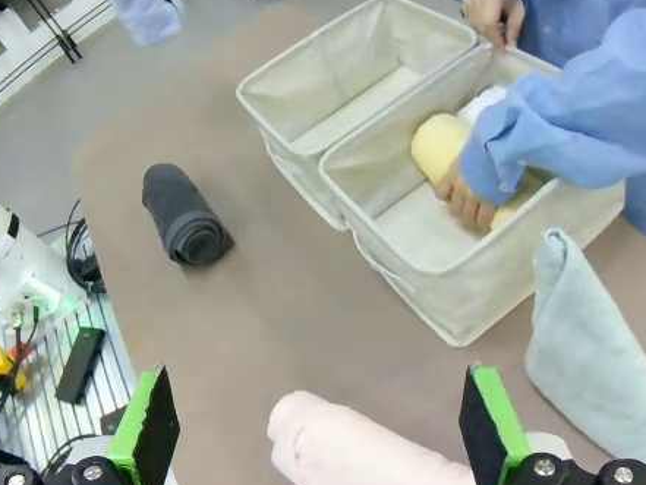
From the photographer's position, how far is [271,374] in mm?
606

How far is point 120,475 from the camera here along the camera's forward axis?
94mm

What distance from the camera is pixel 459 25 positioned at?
645 millimetres

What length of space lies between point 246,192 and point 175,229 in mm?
146

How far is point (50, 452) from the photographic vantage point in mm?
813

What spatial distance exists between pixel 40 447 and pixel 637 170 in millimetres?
1000

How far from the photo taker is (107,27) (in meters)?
3.848

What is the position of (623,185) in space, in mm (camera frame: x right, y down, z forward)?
(337, -63, 530)

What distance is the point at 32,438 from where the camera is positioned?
0.843 m

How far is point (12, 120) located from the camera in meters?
3.531

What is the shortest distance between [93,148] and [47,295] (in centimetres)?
32.3

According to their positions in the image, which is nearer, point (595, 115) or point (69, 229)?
point (595, 115)

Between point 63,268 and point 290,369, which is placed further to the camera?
point 63,268

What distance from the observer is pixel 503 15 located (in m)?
0.598

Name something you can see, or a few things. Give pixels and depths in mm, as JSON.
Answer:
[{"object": "pink roll", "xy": [372, 474], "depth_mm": 432}]

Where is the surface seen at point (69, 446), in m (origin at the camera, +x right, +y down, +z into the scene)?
(-0.429, 0.349, 0.791)

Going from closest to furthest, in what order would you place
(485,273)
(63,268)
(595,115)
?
(595,115) < (485,273) < (63,268)

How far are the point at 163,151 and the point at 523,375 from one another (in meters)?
0.727
